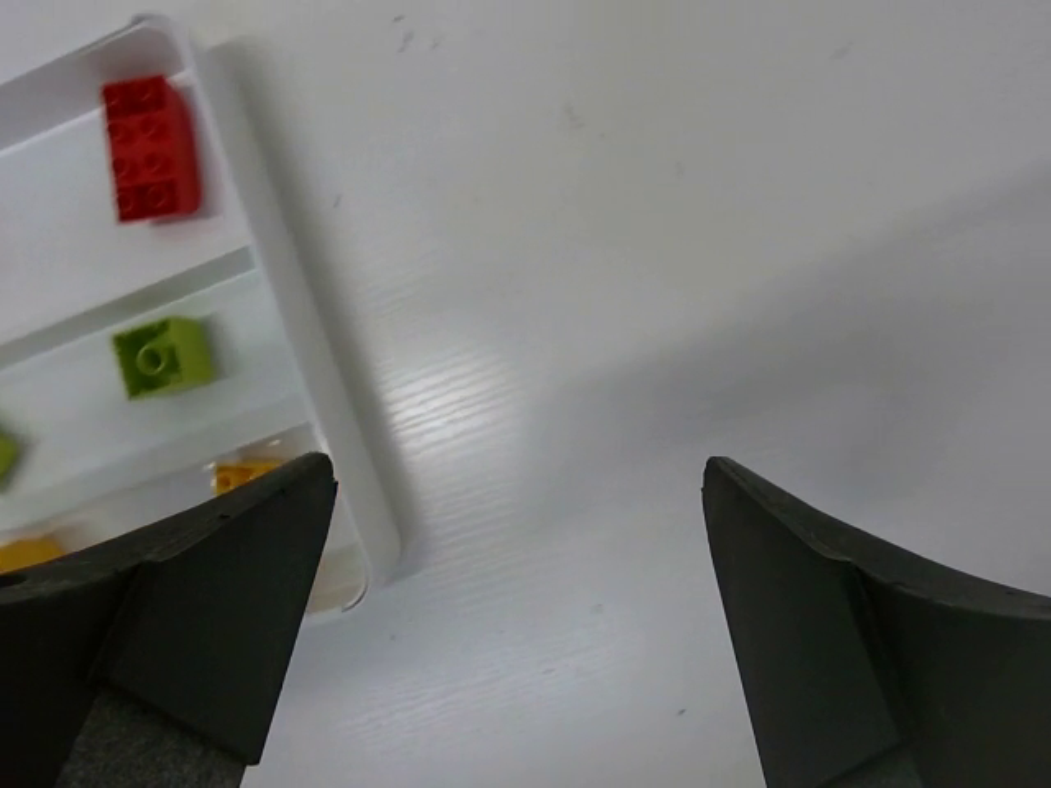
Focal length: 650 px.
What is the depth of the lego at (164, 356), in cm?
29.4
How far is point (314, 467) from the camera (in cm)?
14.3
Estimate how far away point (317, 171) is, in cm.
30.5
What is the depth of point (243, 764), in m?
0.109
